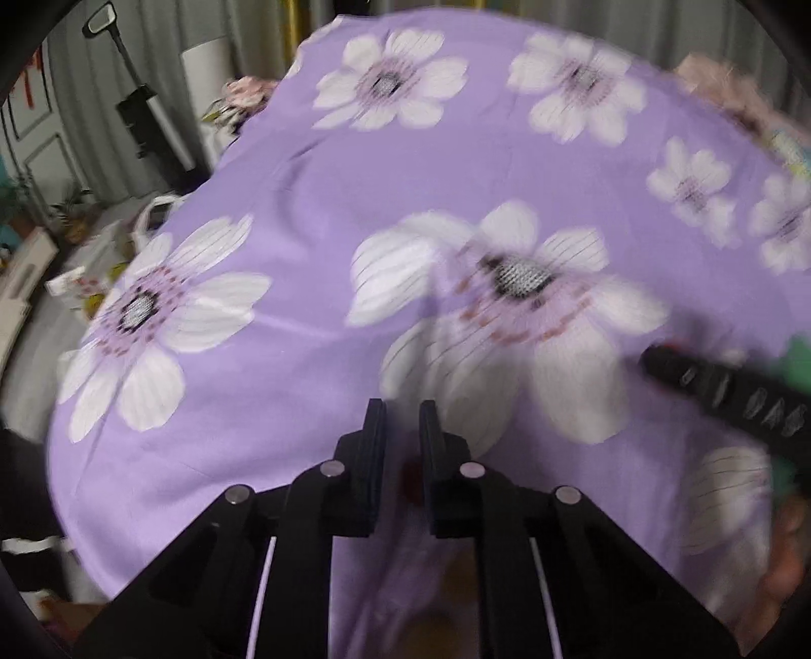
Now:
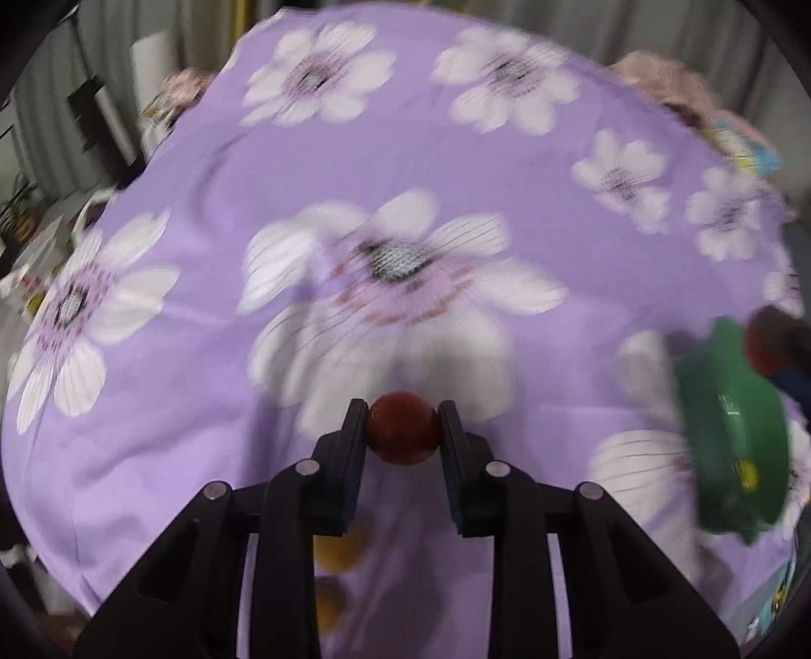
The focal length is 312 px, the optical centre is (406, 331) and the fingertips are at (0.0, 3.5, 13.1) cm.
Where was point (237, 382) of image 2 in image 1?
[354, 401]
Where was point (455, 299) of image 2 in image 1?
[576, 317]
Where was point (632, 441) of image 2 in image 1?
[722, 458]
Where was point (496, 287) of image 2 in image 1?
[612, 306]
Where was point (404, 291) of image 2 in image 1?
[527, 308]
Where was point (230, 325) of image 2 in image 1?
[340, 339]
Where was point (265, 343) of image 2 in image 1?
[396, 360]
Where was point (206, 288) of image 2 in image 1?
[306, 298]
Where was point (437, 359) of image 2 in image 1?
[560, 379]
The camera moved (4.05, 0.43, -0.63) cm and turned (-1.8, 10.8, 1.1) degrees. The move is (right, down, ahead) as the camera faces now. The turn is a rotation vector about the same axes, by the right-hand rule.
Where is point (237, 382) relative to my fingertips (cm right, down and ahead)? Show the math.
Same point in image 1: (354, 401)
Lens distortion: too large to triangulate
Depth ≈ 13.9 cm
Right of the camera ≈ -8.5 cm
Down from the camera ≈ 2.5 cm
From the fingertips = (right, down, depth) - fingertips = (-8.5, 2.5, 13.9) - (0.0, 3.5, 13.1) = (-8.5, -1.0, 0.8) cm
Is that point where the fingertips would close? no
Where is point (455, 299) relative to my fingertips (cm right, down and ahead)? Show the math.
Same point in image 1: (576, 317)
Lens distortion: too large to triangulate
Depth ≈ 19.9 cm
Right of the camera = (x - centre x) × depth / focal length = (455 - 406) × 19.9 / 312 = 3.1 cm
Down from the camera = (y - centre y) × depth / focal length = (299 - 331) × 19.9 / 312 = -2.0 cm
From the fingertips = (right, down, depth) - fingertips = (3.1, -2.0, 19.9) - (0.0, 3.5, 13.1) = (3.1, -5.5, 6.8) cm
Is that point where the fingertips would close? no
